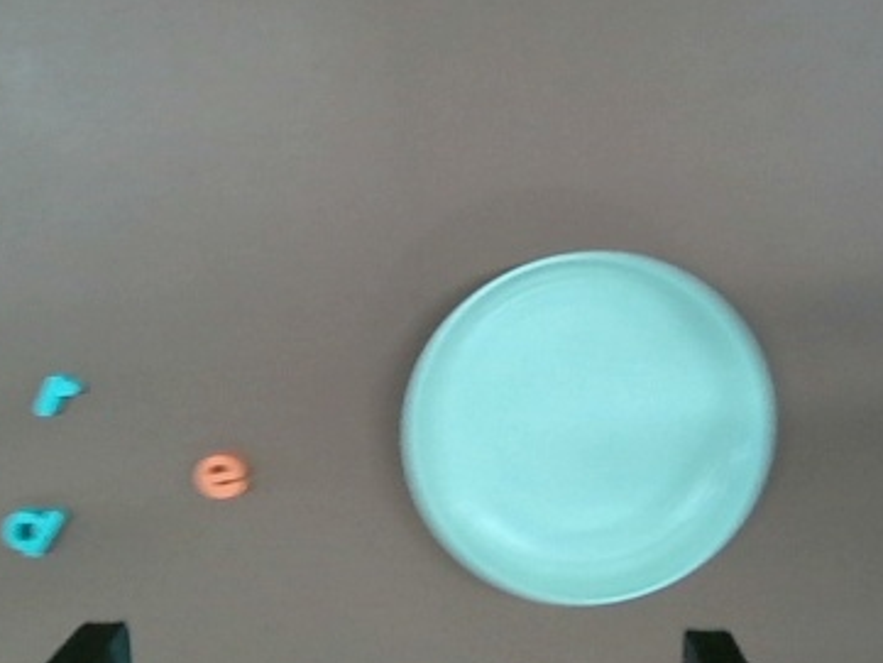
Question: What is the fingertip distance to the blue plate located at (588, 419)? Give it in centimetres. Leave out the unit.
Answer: 38

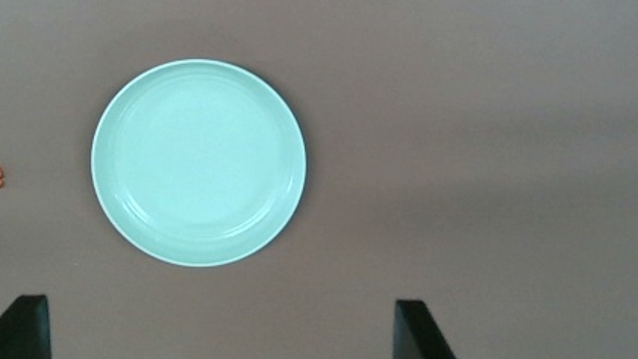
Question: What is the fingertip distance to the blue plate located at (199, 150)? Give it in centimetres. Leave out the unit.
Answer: 40

